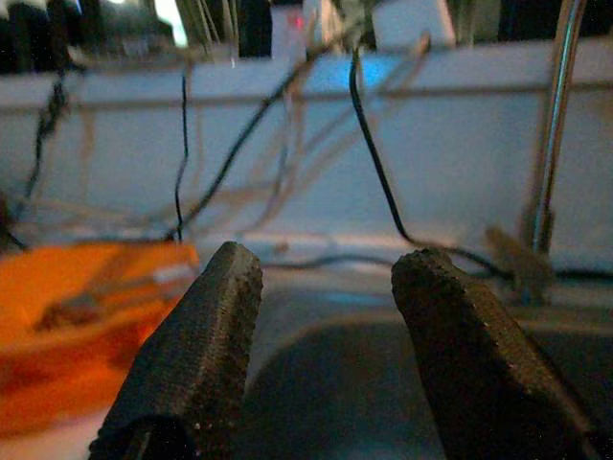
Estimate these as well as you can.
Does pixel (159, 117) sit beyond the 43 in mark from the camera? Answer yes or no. No
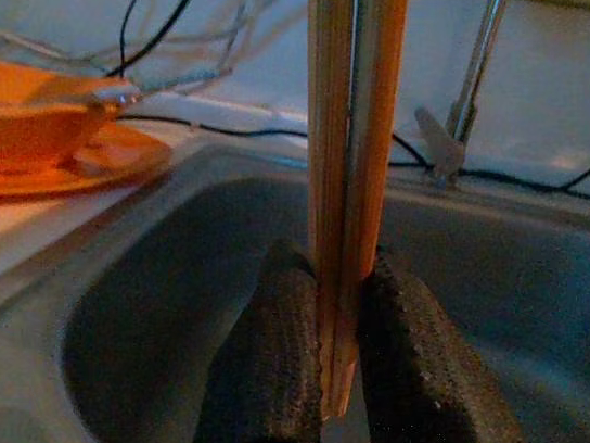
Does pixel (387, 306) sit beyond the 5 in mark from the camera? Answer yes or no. No
